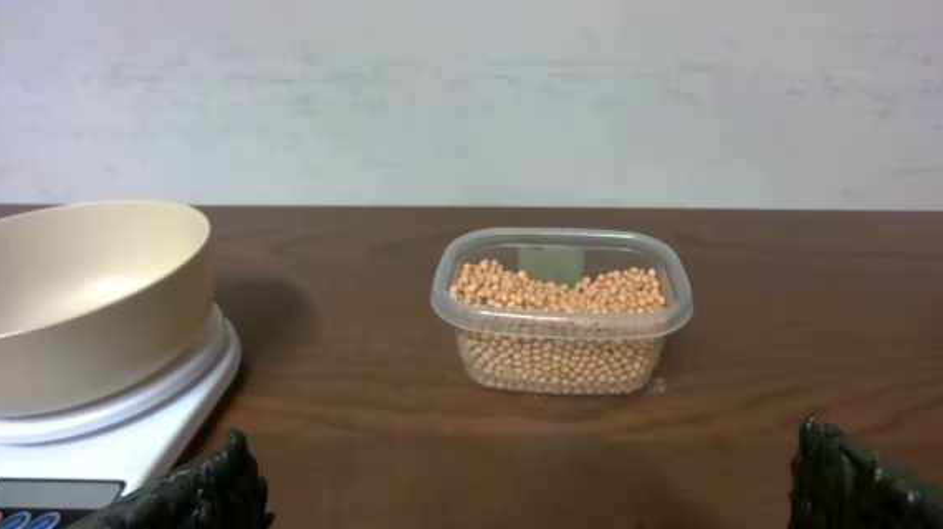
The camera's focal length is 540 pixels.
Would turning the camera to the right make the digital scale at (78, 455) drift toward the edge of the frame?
yes
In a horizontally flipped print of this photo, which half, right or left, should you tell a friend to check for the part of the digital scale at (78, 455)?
right
